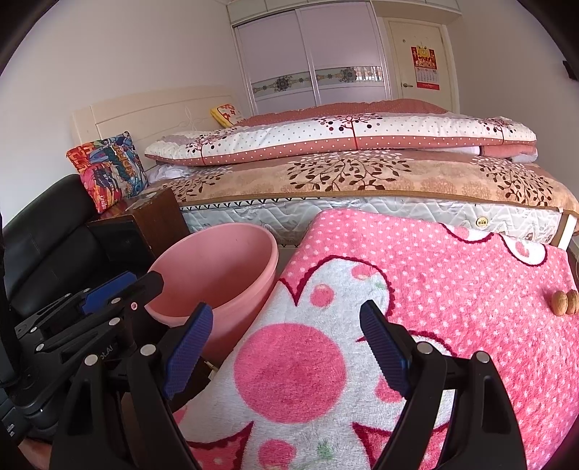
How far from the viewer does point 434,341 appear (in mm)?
179

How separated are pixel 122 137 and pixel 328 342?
49.73 inches

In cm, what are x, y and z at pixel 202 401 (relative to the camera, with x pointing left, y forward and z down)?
(8.3, 16.6, 15.2)

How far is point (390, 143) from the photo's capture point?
2.120 ft

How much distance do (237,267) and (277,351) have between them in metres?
0.238

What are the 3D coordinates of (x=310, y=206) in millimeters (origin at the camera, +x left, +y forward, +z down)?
(-63, 612, -107)

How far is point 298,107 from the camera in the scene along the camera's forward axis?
95.13 inches

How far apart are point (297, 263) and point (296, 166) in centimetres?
45.4

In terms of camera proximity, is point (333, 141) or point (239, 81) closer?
point (333, 141)

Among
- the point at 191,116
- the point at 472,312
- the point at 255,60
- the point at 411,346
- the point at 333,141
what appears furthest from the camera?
the point at 255,60

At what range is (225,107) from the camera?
166.6 centimetres

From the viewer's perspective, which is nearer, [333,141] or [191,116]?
[333,141]

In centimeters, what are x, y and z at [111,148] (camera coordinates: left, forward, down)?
(84.9, 74.3, -47.0)

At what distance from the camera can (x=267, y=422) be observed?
0.149m

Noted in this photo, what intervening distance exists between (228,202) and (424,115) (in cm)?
76.3

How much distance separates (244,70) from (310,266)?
3.023m

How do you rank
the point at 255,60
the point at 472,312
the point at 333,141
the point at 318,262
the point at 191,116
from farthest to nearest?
the point at 255,60, the point at 191,116, the point at 333,141, the point at 318,262, the point at 472,312

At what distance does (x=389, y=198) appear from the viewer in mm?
532

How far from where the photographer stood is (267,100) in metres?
2.437

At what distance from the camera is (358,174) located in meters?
0.554

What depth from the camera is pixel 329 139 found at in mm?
699

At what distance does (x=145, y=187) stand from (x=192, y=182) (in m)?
0.406
